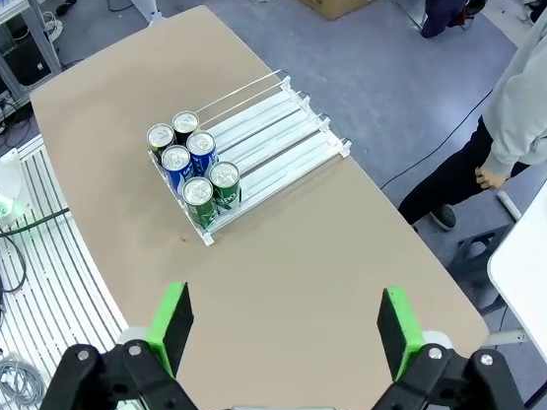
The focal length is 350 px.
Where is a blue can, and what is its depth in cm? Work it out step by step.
Location: (202, 146)
Edges: (191, 157), (215, 151)
Span in pixels = √((215 - 191)² + (157 - 151)²) = 25 px
Real span ≈ 4.4 cm
Distance = focal length · real span / span in pixels = 350 · 4.4 / 25 = 61.6 cm
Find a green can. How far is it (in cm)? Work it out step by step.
Location: (197, 189)
Edges: (187, 205), (213, 200)
Span in pixels = √((213 - 187)² + (205 - 200)²) = 26 px
Real span ≈ 4.5 cm
Distance = focal length · real span / span in pixels = 350 · 4.5 / 26 = 60.6 cm
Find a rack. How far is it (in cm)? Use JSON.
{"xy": [276, 141], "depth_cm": 78.9}
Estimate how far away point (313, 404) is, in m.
0.579
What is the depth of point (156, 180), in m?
0.733
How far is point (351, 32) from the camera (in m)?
2.234
